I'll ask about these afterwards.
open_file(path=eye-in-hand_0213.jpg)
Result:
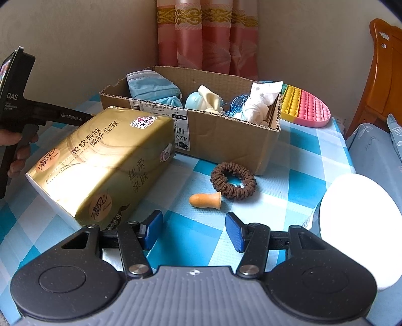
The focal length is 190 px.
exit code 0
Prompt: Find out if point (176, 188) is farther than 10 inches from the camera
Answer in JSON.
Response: {"value": false}

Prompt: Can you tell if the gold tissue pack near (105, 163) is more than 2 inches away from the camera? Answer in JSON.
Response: {"value": true}

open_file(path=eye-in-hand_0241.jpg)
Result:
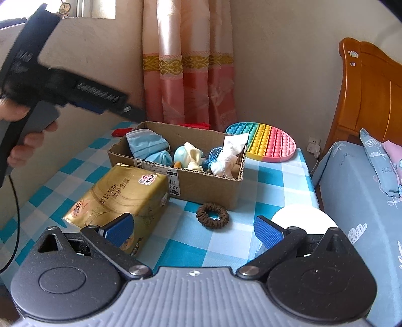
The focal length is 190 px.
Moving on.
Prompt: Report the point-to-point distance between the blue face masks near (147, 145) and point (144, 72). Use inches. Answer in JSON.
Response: {"value_in": 16.5}

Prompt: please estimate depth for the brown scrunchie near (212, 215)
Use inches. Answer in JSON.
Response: {"value_in": 11.1}

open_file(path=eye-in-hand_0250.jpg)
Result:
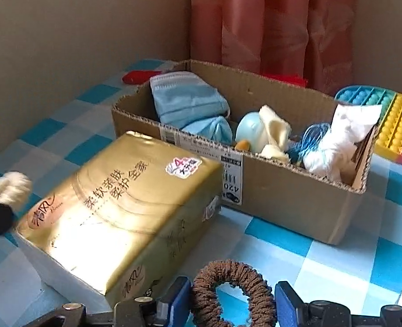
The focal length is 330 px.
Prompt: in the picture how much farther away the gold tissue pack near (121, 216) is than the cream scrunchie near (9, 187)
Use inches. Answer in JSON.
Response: {"value_in": 1.3}

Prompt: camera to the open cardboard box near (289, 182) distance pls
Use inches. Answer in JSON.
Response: {"value_in": 9.3}

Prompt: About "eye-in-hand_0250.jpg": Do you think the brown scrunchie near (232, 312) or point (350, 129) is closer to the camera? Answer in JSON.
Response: {"value": "brown scrunchie near (232, 312)"}

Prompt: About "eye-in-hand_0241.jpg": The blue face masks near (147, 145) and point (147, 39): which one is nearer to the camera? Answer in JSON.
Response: {"value": "blue face masks near (147, 145)"}

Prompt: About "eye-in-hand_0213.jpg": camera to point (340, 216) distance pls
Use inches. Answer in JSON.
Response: {"value_in": 3.7}

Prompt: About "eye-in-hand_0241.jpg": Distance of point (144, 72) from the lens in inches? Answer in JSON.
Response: {"value_in": 23.8}

